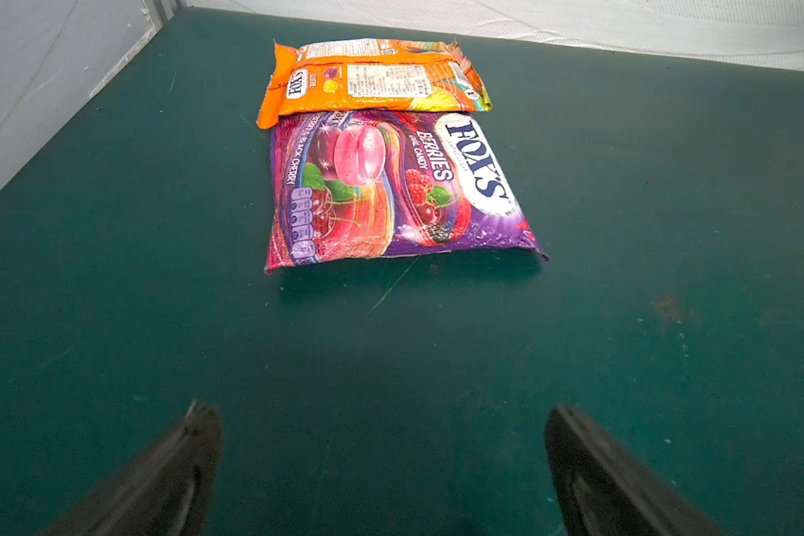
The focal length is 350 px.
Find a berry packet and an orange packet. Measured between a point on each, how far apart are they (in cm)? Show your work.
Berry packet: pixel (391, 187), depth ≈ 19.5 cm
Orange packet: pixel (376, 76), depth ≈ 26.0 cm
Gap across the image ≈ 8.5 cm
Depth gap = 26.0 − 19.5 = 6.5 cm
Straight-line distance = √(gap across the image² + depth gap²) = √(8.5² + 6.5²) = 10.7 cm
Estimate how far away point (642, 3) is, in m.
0.340
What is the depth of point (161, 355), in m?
0.164
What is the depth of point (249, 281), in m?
0.188
